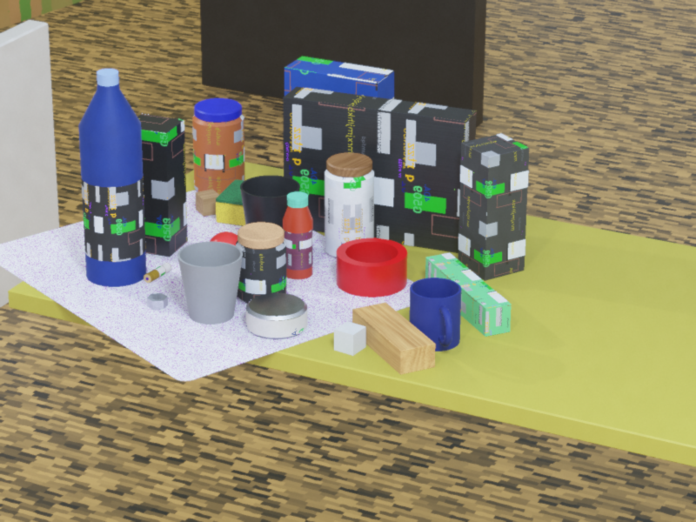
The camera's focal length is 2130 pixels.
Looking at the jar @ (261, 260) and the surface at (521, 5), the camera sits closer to the jar @ (261, 260).
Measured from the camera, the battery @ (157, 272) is 309 cm away.
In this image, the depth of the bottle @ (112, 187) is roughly 301 cm.
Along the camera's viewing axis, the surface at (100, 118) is 298 cm out.
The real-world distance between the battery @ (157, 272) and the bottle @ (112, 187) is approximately 16 cm.
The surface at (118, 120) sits 298 cm from the camera.
